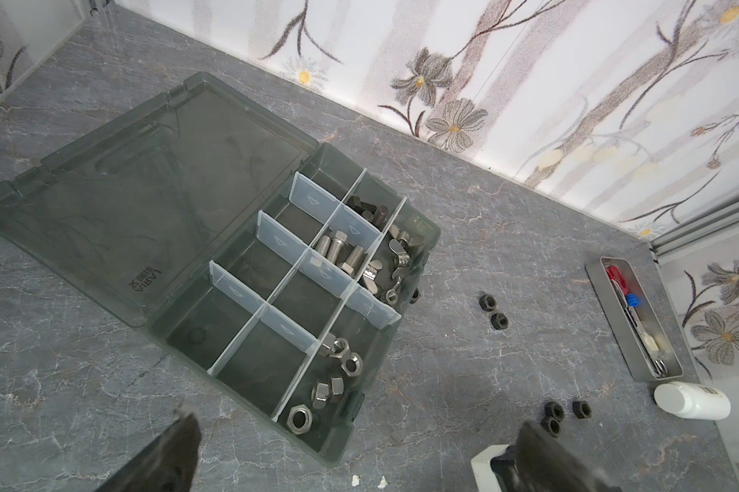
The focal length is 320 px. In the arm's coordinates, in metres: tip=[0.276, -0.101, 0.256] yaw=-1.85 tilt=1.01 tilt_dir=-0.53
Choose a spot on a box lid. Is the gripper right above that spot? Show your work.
Box lid: pixel (137, 195)
Going straight down, the gripper lands at: (254, 439)
Error right in the picture ≈ -0.157 m
Error up in the picture ≈ 0.226 m
Picture right, in the arm's axes = (cos(yaw), sin(yaw)) = (cos(-1.85), sin(-1.85)) = (-0.276, -0.961)
Picture up, in the arm's axes = (-sin(yaw), cos(yaw)) = (0.961, -0.276)
Move = error right × picture right + error up × picture up = -0.157 × (-0.276, -0.961) + 0.226 × (0.961, -0.276) = (0.261, 0.089) m
Goal = tip + move = (0.276, -0.101) + (0.261, 0.089) = (0.537, -0.012) m
Distance to move = √(0.261² + 0.089²) = 0.276 m
Lined up (within 0.02 m)? 0.276 ≥ 0.02, so no
